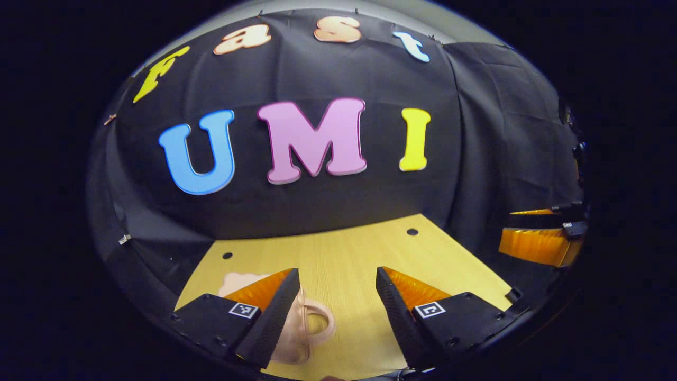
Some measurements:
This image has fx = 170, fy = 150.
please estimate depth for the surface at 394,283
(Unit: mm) 95 millimeters
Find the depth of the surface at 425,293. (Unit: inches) 3.0 inches
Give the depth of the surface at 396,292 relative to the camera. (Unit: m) 0.083 meters
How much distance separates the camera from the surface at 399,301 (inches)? 2.9 inches
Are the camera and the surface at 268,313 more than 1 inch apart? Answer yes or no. yes
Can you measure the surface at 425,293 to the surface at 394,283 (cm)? 2.5 centimeters
